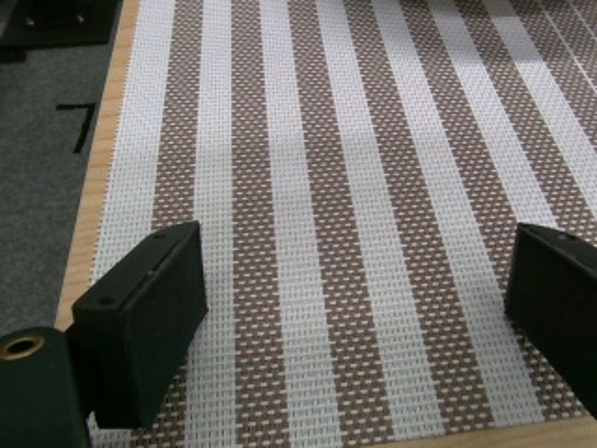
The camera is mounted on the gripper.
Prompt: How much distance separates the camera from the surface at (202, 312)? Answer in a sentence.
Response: The surface at (202, 312) has a depth from the camera of 10.0 centimetres.

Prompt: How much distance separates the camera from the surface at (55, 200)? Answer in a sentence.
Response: The surface at (55, 200) has a depth from the camera of 90.3 centimetres.

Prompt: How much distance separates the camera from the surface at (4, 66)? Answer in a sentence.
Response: The surface at (4, 66) has a depth from the camera of 113.0 centimetres.

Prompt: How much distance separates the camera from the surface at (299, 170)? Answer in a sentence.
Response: The surface at (299, 170) has a depth from the camera of 12.2 centimetres.

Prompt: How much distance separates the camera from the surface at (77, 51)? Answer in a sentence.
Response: The surface at (77, 51) has a depth from the camera of 114.8 centimetres.

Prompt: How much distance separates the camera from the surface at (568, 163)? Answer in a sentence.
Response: The surface at (568, 163) has a depth from the camera of 11.9 centimetres.

